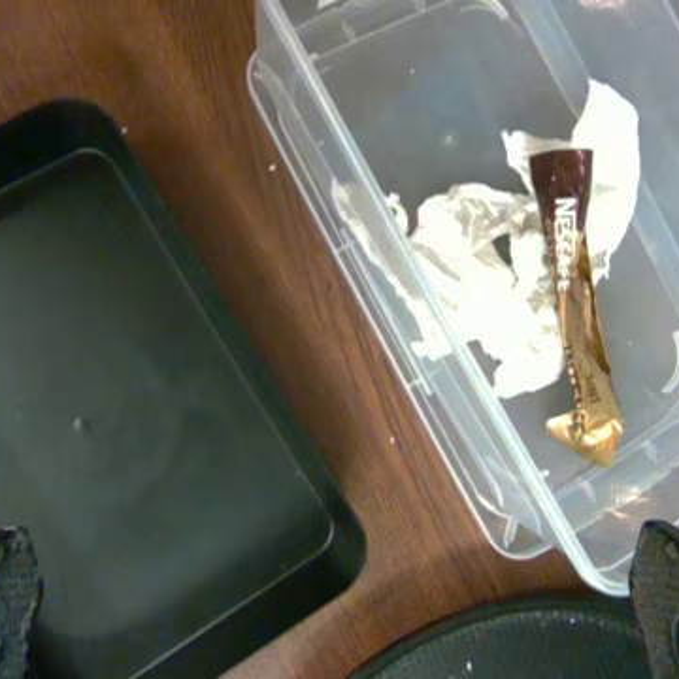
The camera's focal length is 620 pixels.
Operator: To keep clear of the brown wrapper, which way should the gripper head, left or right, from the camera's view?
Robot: left
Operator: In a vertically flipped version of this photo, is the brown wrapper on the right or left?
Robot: right
